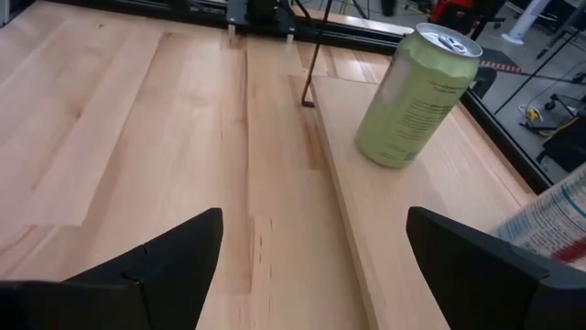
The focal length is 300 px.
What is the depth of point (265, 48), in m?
0.52
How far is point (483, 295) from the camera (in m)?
0.07
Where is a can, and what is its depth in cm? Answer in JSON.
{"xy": [432, 69], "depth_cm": 21.9}
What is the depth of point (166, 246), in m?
0.07
